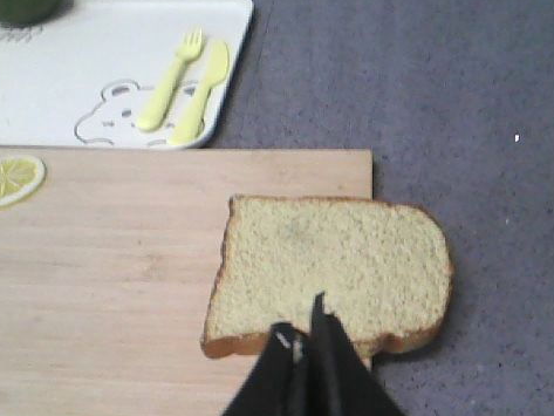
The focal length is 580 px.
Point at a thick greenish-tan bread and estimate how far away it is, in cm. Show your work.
Pixel: (329, 268)
Opposite edges: (218, 274), (450, 286)
Size in the image = sqrt((450 - 218)^2 + (286 - 274)^2) = 232 px
Actual size: about 13.8 cm
Distance = focal length * actual size / size in the image = 580 * 13.8 / 232 = 34.5 cm
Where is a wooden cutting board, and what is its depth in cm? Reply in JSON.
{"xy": [90, 304], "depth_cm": 36.5}
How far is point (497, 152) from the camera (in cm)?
45.3
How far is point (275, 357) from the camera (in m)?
0.096
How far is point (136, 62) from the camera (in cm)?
57.4
